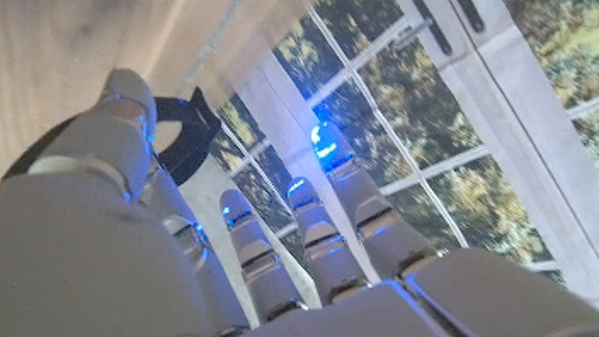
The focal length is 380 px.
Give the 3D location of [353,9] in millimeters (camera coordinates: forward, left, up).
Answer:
(566, -73, 201)

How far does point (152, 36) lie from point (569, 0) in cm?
41.1

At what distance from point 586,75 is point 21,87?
52.0cm

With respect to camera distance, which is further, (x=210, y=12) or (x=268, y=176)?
(x=268, y=176)

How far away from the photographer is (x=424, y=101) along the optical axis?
0.57 metres

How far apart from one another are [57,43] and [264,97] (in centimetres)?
57.5

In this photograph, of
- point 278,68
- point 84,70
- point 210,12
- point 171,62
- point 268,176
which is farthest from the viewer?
point 268,176

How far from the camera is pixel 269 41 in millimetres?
598

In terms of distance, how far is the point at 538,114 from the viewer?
0.49 m

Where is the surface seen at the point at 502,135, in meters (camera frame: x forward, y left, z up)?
(0.525, -0.266, 0.037)

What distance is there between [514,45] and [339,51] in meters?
0.24

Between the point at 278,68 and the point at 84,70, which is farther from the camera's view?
the point at 278,68

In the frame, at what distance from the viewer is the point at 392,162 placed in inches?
25.77

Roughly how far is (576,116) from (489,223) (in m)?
0.19

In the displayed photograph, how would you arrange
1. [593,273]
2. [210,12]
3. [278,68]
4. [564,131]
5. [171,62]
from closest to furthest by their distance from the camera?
[210,12] → [171,62] → [564,131] → [593,273] → [278,68]

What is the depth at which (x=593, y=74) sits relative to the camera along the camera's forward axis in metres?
0.44

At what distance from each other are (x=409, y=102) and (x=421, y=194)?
15.2 cm

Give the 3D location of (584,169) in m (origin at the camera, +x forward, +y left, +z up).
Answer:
(0.485, -0.344, -0.004)

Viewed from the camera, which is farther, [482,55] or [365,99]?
[365,99]

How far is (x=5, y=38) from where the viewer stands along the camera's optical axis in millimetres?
162

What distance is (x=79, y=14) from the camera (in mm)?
186

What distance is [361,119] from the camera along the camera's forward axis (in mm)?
648

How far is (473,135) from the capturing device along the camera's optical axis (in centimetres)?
54.9
